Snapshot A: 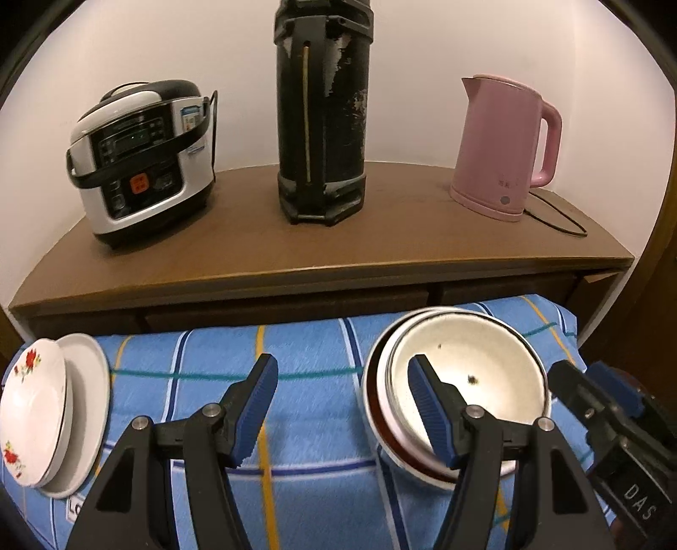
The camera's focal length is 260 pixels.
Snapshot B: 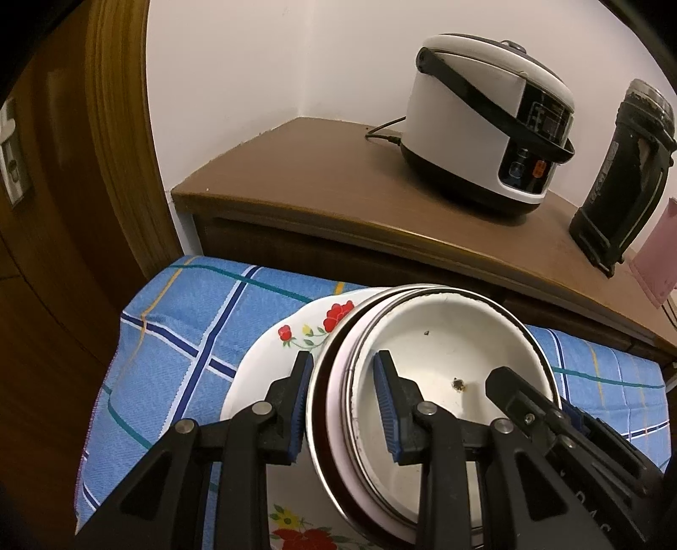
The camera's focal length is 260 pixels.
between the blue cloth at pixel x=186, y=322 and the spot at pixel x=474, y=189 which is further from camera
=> Probably the spot at pixel x=474, y=189.
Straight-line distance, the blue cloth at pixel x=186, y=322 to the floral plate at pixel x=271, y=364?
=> Somewhere around 90 mm.
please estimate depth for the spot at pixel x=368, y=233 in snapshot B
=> Its depth is about 223 mm.
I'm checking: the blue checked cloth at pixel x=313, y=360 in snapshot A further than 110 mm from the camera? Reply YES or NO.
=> YES
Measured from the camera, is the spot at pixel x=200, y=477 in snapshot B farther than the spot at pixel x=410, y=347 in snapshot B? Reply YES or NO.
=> NO
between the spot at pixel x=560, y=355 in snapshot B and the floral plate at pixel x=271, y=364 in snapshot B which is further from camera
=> Probably the spot at pixel x=560, y=355 in snapshot B.
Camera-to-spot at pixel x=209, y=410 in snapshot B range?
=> 141 mm from the camera.
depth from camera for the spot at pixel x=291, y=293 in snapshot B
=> Estimated at 210 mm.
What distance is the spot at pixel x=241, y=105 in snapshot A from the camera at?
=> Depth: 415 mm.
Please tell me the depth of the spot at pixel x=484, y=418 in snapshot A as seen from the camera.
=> It's roughly 68 mm from the lens.
